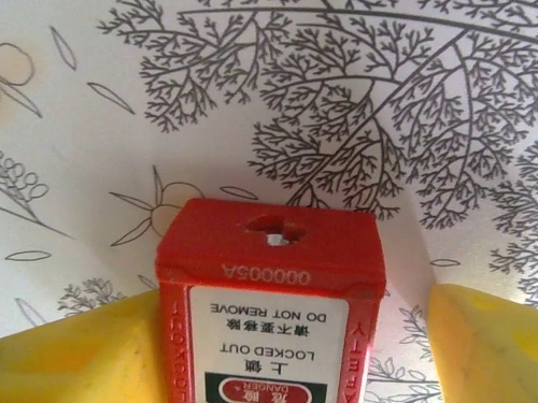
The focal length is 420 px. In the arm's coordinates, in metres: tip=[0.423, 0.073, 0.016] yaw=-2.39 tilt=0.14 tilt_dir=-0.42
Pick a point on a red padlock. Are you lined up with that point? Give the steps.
Red padlock: pixel (273, 288)
Where the gripper would land: (305, 307)
Offset right in the picture ≈ -0.004 m
Offset up in the picture ≈ 0.019 m
Picture right, in the arm's axes = (cos(yaw), sin(yaw)) = (cos(-2.39), sin(-2.39)) = (-0.731, -0.683)
Picture up, in the arm's axes = (-sin(yaw), cos(yaw)) = (0.683, -0.731)
Move = offset right × picture right + offset up × picture up = -0.004 × (-0.731, -0.683) + 0.019 × (0.683, -0.731) = (0.016, -0.011) m
New position = tip + move = (0.423, 0.073) + (0.016, -0.011) = (0.439, 0.062) m
Length of the move = √(0.016² + (-0.011)²) = 0.019 m
Lined up (within 0.02 m)? 0.019 < 0.02, so yes
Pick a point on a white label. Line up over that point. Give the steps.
White label: pixel (268, 347)
Where the gripper would land: (305, 307)
Offset right in the picture ≈ -0.006 m
Offset up in the picture ≈ 0.005 m (measured parallel to the ground, though from here the point appears below the landing spot)
Picture right, in the arm's axes = (cos(yaw), sin(yaw)) = (cos(-2.39), sin(-2.39)) = (-0.731, -0.683)
Picture up, in the arm's axes = (-sin(yaw), cos(yaw)) = (0.683, -0.731)
Move = offset right × picture right + offset up × picture up = -0.006 × (-0.731, -0.683) + 0.005 × (0.683, -0.731) = (0.008, 0.000) m
New position = tip + move = (0.423, 0.073) + (0.008, 0.000) = (0.431, 0.073) m
Length of the move = √(0.008² + 0.000²) = 0.008 m
Lined up already (within 0.02 m)? 0.008 < 0.02, so yes
